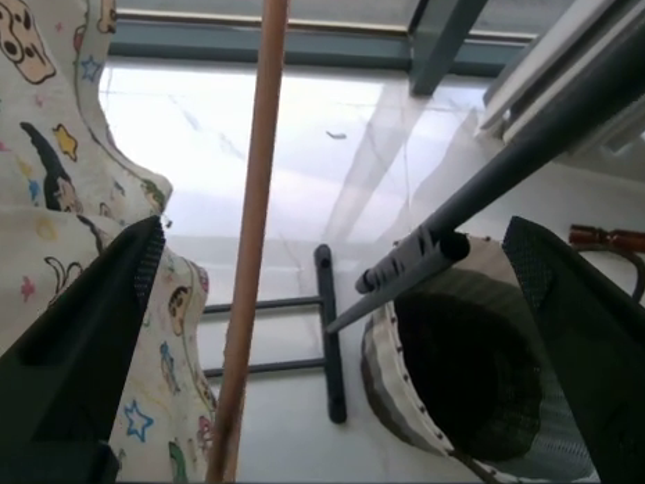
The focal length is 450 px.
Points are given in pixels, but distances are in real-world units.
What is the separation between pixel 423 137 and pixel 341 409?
704mm

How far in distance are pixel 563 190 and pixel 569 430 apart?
64.8cm

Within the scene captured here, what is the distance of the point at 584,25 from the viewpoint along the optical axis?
919 mm

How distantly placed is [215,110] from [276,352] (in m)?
0.603

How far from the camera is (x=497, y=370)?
1.037 meters

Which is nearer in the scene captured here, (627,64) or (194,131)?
(627,64)

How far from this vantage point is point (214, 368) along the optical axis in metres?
0.970

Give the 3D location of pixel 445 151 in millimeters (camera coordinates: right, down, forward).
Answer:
(318, -235, 1186)

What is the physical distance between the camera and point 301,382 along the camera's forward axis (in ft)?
3.389

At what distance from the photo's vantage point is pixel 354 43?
1.161 m

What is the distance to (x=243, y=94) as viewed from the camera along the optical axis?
1.118 m

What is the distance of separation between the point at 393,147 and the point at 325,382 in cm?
60.5

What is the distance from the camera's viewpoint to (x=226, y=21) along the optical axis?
43.12 inches

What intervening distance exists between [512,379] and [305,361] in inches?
18.00

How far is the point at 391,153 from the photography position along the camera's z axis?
1163 mm

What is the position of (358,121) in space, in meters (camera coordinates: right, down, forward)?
(0.091, -0.311, 1.164)

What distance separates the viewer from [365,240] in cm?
109.8

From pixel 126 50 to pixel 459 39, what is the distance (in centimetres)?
79.9

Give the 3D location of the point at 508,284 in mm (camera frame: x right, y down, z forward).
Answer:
(340, 79, 847)

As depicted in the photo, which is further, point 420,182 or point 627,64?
point 420,182
